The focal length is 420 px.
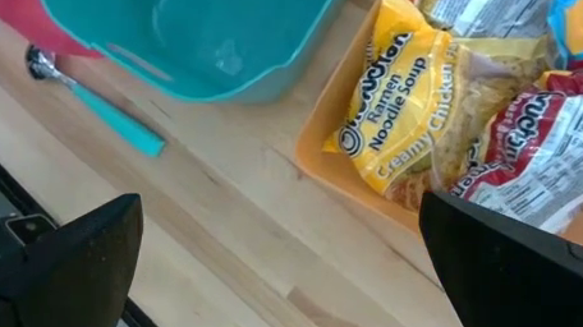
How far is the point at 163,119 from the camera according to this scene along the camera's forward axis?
0.364 meters

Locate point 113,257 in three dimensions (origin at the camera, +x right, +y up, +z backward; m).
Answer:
(-0.038, -0.020, -0.086)

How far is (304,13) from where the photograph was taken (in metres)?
0.337

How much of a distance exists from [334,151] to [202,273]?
153 mm

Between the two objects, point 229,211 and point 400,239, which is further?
point 229,211

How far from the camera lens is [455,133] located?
10.64 inches

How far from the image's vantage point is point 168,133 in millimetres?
363

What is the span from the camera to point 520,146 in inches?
8.96

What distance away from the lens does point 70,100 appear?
38.6cm

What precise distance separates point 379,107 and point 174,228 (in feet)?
0.660

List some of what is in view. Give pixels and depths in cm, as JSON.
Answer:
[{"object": "yellow ramen noodle soup packet", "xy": [400, 96], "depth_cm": 27.9}, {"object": "orange tray", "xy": [324, 159], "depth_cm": 31.3}, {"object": "teal plastic bin", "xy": [228, 45], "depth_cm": 35.0}]

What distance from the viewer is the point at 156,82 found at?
23.6cm

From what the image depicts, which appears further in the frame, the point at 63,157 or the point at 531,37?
the point at 63,157

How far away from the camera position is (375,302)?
12.68 inches

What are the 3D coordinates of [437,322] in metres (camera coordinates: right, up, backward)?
(0.104, -0.113, -0.313)

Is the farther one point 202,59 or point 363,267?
point 202,59

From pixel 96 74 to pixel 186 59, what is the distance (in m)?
0.098

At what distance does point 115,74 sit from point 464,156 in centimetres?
30.4
